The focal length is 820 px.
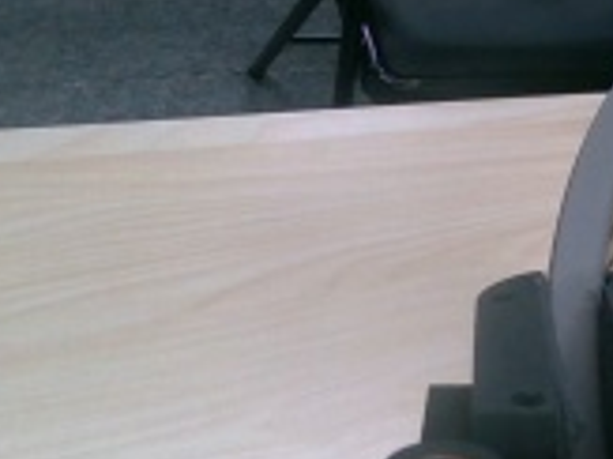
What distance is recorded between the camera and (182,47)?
4.462 feet

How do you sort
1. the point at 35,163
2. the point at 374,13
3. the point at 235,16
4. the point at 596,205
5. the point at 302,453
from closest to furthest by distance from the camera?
the point at 596,205, the point at 302,453, the point at 35,163, the point at 374,13, the point at 235,16

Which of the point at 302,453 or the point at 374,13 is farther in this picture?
the point at 374,13

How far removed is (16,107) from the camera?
1.25 m

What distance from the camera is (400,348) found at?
1.342 feet

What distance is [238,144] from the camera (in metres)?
0.46

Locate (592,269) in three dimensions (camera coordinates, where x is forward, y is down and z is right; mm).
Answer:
(111, 5, 40)

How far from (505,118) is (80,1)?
1.01 meters

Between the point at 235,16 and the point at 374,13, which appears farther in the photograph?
the point at 235,16

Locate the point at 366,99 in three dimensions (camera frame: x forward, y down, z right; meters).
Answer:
(0.956, -0.148, 0.072)

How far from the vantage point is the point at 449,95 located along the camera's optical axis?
91.9cm

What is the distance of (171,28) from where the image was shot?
4.521ft

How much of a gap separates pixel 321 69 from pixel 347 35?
0.49m

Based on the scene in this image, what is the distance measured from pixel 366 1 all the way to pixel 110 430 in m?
0.62

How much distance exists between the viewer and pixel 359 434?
0.38m

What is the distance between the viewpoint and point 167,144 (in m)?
0.46

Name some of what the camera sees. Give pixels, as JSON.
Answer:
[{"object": "grey ring", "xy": [584, 276]}]

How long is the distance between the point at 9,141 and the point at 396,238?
0.19 m
